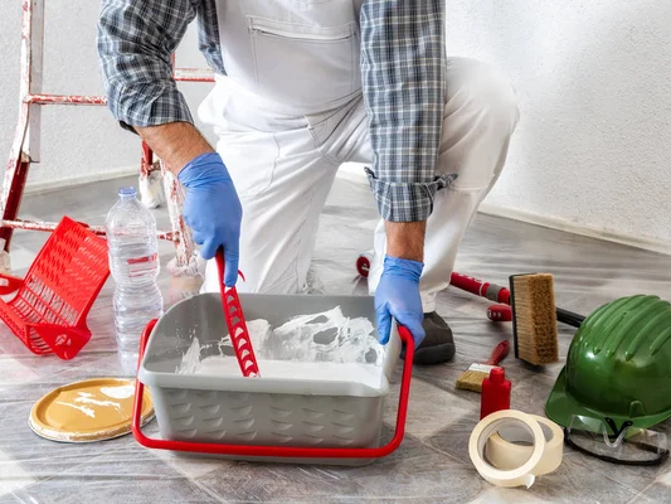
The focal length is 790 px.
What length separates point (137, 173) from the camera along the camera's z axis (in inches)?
114

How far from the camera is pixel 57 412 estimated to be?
49.4 inches

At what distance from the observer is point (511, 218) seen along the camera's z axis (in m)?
2.34

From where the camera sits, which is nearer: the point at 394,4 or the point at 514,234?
the point at 394,4

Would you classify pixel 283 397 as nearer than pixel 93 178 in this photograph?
Yes

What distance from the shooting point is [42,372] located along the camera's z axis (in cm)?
142

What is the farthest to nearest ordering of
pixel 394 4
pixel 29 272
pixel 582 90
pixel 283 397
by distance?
pixel 582 90
pixel 29 272
pixel 394 4
pixel 283 397

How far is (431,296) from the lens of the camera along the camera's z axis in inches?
58.2

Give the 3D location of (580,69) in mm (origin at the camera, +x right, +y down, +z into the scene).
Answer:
(644, -478, 2079)

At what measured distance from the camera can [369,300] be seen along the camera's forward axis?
1270mm

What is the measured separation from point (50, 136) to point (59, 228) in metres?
1.14

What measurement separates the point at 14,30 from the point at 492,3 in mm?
1454

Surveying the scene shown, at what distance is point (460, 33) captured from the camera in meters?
2.34

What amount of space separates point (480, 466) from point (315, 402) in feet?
0.82

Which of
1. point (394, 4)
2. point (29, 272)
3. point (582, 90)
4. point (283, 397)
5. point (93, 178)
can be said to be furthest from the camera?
point (93, 178)

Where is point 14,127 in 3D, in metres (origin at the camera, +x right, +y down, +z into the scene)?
(-1.02, -0.39, 2.53)

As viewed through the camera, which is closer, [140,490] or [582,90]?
[140,490]

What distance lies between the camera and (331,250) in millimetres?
2065

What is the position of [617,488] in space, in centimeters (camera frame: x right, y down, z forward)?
(38, 32, 107)

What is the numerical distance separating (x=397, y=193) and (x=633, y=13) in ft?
3.50

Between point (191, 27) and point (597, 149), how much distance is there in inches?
63.0

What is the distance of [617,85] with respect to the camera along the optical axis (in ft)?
6.64

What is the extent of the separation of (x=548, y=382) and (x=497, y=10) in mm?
1246
